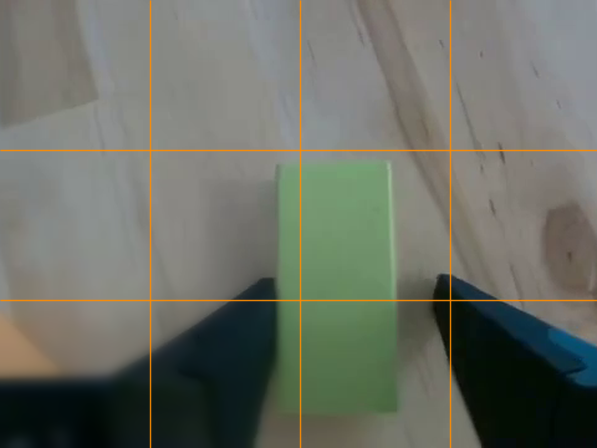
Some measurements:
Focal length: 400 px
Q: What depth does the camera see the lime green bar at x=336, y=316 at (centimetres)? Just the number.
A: 8.7
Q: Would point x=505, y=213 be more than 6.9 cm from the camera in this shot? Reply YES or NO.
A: YES
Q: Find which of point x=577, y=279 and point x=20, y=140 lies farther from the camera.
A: point x=20, y=140
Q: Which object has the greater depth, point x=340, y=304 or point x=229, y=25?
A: point x=229, y=25
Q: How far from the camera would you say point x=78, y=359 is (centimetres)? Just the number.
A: 11.3
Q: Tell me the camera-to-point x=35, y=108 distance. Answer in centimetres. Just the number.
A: 12.4
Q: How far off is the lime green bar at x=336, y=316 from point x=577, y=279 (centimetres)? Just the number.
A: 6.8
